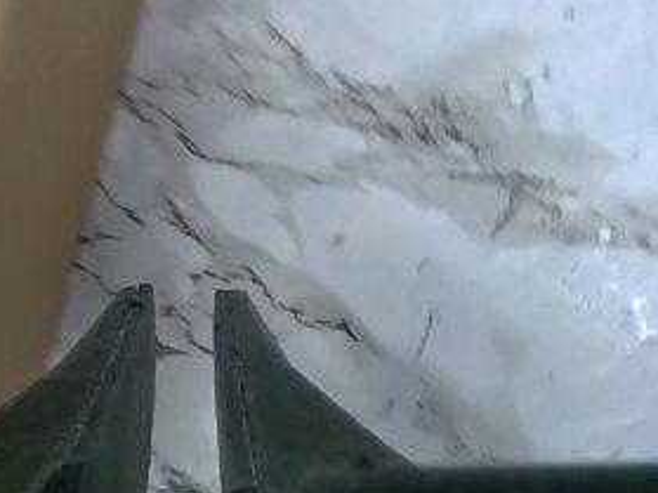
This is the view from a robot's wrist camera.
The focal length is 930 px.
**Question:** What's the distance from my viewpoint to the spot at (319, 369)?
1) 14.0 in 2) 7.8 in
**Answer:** 2

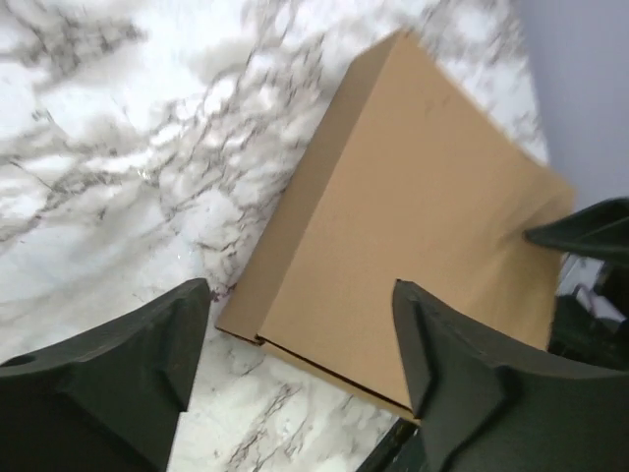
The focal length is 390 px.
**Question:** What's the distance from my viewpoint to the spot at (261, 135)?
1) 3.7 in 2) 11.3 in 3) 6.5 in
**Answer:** 2

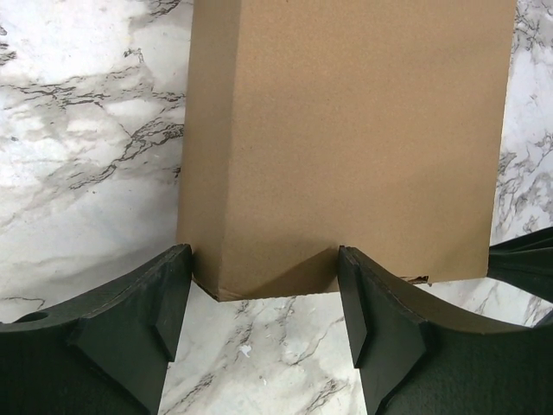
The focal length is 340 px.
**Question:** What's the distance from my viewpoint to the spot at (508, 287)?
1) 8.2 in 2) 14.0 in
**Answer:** 2

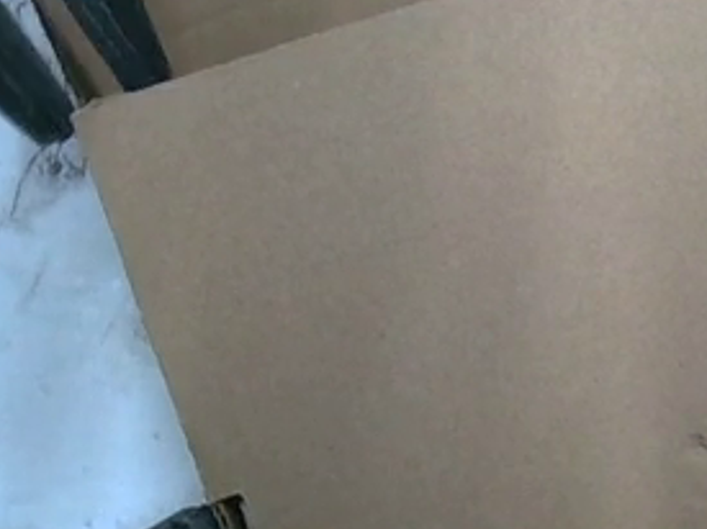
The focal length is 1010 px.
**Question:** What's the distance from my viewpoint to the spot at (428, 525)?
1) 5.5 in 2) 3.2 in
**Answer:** 1

